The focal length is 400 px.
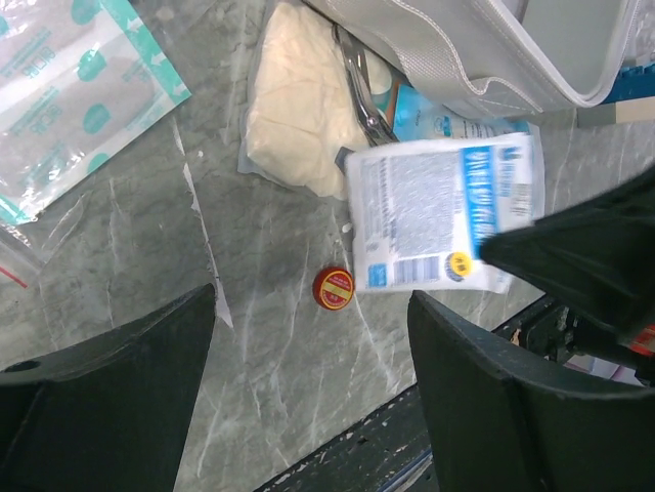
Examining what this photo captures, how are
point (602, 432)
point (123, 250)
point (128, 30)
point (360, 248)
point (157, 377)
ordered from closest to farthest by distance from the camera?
point (602, 432)
point (157, 377)
point (128, 30)
point (123, 250)
point (360, 248)

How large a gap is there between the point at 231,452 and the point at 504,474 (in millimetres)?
190

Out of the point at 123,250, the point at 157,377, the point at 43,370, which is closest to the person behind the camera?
the point at 43,370

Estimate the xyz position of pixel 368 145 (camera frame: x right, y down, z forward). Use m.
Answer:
(0.026, -0.063, 0.243)

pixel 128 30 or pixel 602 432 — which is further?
pixel 128 30

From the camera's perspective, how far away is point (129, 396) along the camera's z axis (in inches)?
3.37

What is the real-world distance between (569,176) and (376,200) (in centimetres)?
26.8

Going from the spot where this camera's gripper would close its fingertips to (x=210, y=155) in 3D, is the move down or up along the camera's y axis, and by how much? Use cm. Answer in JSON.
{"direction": "up", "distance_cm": 6.3}

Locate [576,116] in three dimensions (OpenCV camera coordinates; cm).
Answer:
(24.1, -12.7, 38.1)

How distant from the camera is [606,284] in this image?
0.669 ft

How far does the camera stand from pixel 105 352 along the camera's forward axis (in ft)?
0.28

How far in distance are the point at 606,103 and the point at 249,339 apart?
37.6 centimetres

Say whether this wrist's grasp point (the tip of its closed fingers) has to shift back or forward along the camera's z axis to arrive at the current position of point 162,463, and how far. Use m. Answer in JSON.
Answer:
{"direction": "back", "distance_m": 0.046}

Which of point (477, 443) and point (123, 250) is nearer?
point (477, 443)

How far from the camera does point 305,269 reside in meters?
0.23

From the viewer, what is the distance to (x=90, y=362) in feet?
0.26

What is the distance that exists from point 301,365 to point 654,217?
0.19 metres

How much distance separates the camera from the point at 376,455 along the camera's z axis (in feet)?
0.95

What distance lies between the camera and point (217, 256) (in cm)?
20.3

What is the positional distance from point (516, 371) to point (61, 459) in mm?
81

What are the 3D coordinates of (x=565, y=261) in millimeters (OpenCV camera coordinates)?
(126, 7, 210)

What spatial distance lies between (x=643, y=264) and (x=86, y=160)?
0.838ft

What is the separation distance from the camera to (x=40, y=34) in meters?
0.14

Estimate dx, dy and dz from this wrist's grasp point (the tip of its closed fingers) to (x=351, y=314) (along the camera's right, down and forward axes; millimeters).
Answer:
(22, 24, 109)

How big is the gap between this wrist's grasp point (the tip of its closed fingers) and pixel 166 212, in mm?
86

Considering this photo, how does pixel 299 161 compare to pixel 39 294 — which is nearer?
pixel 39 294

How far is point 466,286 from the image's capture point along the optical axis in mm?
251
